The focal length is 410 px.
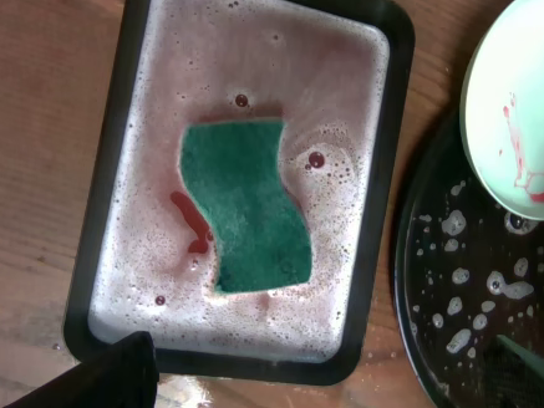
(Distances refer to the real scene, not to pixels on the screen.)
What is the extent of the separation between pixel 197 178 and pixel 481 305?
247mm

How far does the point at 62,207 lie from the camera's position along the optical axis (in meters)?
0.285

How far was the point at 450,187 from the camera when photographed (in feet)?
1.022

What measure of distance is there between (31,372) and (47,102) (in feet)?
0.585

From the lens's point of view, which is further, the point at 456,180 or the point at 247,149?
the point at 456,180

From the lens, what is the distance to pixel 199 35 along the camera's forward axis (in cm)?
28.7

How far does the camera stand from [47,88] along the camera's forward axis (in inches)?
11.16

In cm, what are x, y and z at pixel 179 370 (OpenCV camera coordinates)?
(-6.2, 11.3, 27.9)

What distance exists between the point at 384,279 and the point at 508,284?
0.111m

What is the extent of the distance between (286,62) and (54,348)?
25.3cm

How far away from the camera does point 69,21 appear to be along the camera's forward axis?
28.5 centimetres

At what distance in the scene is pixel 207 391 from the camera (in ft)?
0.971

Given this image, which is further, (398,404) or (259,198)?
(398,404)

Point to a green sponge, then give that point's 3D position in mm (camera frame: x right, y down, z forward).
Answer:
(248, 205), at (-15, 1, 272)

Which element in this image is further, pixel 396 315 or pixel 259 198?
pixel 396 315

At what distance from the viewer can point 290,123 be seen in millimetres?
296

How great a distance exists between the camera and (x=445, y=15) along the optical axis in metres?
0.320

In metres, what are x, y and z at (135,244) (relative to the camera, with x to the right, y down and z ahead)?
(-0.091, 0.027, 0.282)

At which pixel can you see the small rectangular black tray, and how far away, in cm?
(105,286), 28.0 cm
